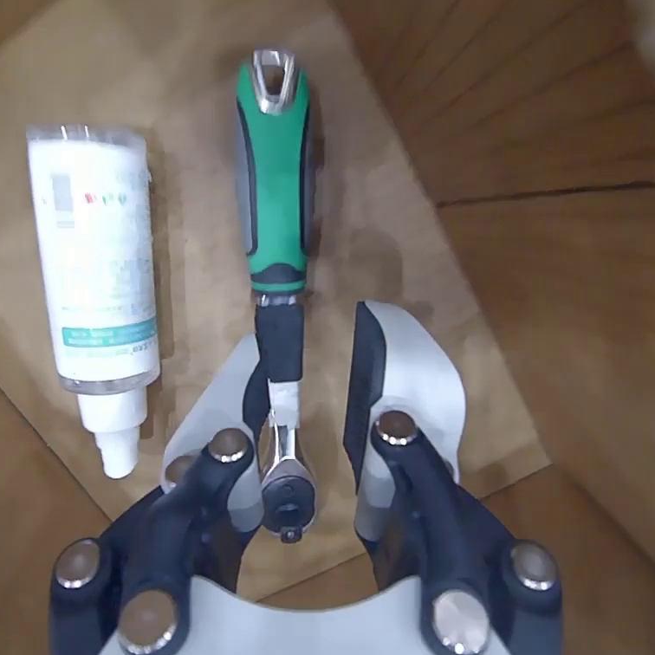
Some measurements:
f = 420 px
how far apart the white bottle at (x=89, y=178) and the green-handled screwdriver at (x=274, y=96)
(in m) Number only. 0.067
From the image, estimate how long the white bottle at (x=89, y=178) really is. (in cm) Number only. 13.7
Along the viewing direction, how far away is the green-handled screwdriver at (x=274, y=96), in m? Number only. 0.136
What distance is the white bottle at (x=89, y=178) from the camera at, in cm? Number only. 13.7
